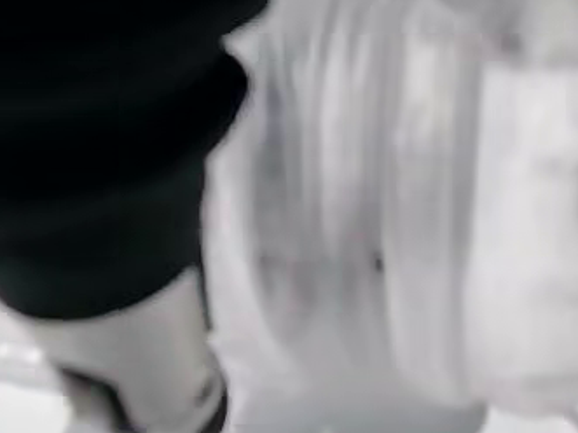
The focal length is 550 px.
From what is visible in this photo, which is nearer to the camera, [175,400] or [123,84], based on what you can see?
[123,84]

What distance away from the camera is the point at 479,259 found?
8.4cm

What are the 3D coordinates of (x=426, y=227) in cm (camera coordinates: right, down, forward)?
(2.2, 0.2, 8.5)

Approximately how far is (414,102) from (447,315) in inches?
1.36

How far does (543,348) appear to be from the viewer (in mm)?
89

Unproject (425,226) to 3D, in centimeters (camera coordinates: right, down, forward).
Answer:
(2.1, 0.2, 8.5)

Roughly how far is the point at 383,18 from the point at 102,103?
0.158ft

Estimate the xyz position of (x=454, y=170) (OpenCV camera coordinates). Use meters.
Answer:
(0.025, -0.007, 0.082)

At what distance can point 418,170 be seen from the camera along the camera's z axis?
83mm

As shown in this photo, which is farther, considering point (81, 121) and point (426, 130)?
point (426, 130)

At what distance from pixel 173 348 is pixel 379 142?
0.146 ft

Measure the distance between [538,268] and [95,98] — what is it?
67 millimetres

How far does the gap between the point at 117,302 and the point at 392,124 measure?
4.6 cm

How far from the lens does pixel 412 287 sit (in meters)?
0.088

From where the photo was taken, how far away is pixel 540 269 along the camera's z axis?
3.24 inches

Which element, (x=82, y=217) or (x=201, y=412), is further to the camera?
(x=201, y=412)

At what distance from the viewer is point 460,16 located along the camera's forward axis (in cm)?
8.2

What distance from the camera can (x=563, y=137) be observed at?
80 millimetres

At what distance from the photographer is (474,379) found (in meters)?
0.095

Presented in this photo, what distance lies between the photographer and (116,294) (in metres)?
0.071
